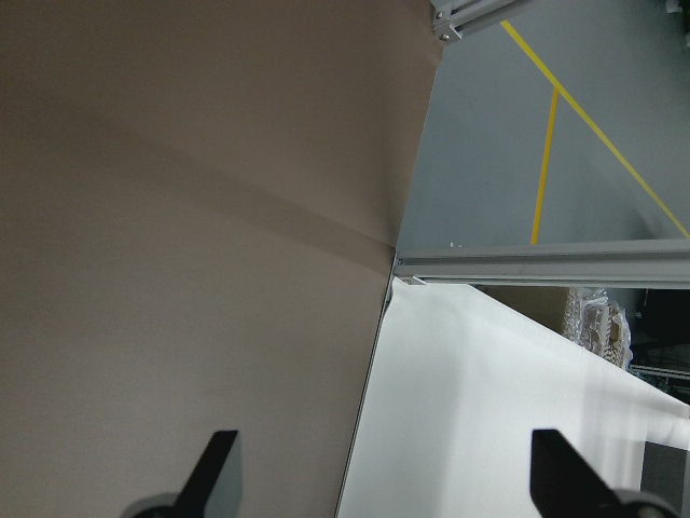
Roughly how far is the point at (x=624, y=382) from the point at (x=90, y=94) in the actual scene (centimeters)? approximately 105.8 cm
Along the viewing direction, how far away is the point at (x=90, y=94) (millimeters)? approximately 340 mm
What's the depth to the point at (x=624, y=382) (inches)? approximately 39.6 in
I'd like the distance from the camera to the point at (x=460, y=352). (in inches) approximately 25.9 in
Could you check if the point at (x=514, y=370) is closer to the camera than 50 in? yes
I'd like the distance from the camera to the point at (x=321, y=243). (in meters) approximately 0.461 m
